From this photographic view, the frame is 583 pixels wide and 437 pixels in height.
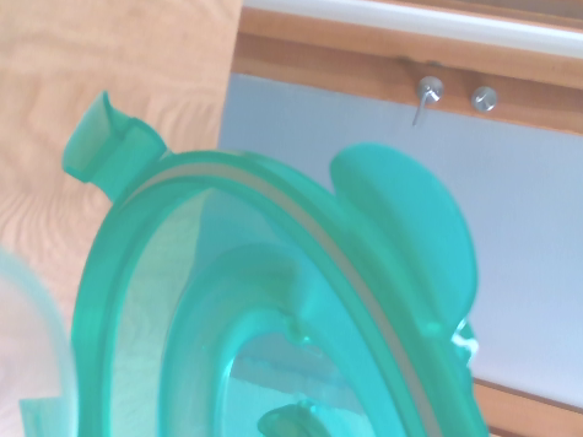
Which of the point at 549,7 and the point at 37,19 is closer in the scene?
the point at 37,19

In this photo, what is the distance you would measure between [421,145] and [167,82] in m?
1.677

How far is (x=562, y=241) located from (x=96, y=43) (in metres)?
1.777

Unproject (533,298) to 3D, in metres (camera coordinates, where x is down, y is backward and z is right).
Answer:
(0.207, -1.956, 0.621)

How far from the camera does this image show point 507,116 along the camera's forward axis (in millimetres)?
1946

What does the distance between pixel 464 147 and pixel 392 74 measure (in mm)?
283

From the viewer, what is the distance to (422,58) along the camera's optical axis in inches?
78.54

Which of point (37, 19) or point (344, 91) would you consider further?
point (344, 91)

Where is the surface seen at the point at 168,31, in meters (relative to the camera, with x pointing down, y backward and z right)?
(-0.098, -0.388, -0.064)

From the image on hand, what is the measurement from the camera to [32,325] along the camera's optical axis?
12.82 inches

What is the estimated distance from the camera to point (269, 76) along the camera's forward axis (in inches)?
85.03

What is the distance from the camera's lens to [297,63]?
2.136 metres

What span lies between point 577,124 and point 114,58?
1750 millimetres

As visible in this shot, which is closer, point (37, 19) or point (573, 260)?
point (37, 19)

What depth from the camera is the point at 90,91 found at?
0.328 m

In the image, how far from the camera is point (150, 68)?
37.8cm

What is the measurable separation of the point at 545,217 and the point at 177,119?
1.665 m

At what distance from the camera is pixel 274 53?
2.156m

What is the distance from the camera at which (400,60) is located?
203.7 centimetres

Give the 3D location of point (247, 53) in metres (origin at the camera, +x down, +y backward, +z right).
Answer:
(-0.487, -2.183, -0.130)

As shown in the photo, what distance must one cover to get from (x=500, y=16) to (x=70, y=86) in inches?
62.16
